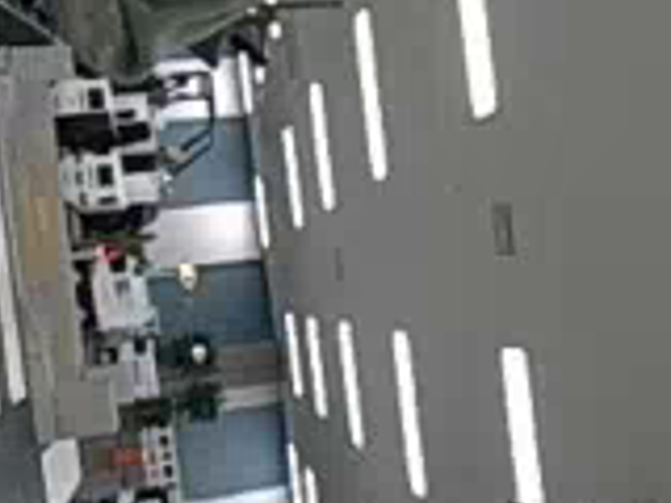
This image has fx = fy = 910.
closest to lens, pixel x=65, y=341 or pixel x=547, y=358 = Pixel x=547, y=358
pixel x=664, y=182 to pixel x=375, y=90 straight line = 13.3 feet
pixel x=547, y=358 ↔ pixel x=400, y=496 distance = 11.8 feet
sensor-to-pixel x=664, y=182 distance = 9.6 feet
pixel x=52, y=178 or pixel x=94, y=350 in front = Pixel x=52, y=178
pixel x=375, y=90 z-depth = 22.3 feet
real distance pixel x=65, y=341 to pixel x=94, y=350 = 7.6 feet
estimated depth of pixel x=400, y=496 = 24.1 feet
